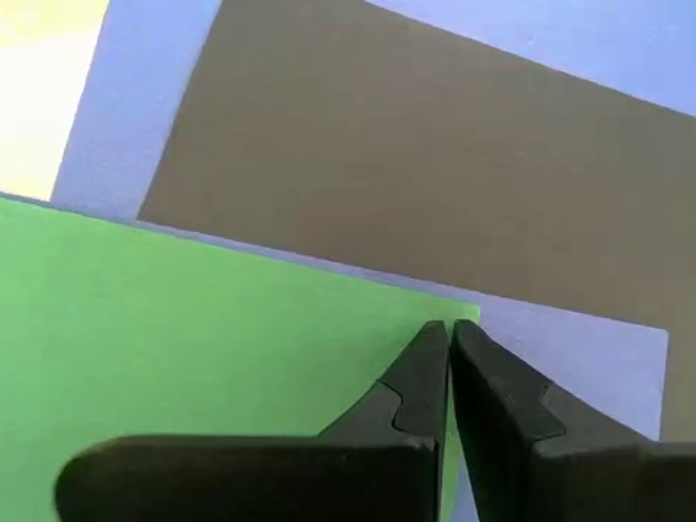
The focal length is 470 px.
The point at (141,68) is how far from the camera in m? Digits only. 0.113
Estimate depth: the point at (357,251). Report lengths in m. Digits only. 0.110
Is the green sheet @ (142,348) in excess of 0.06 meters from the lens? Yes.
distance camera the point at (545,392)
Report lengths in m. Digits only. 0.067
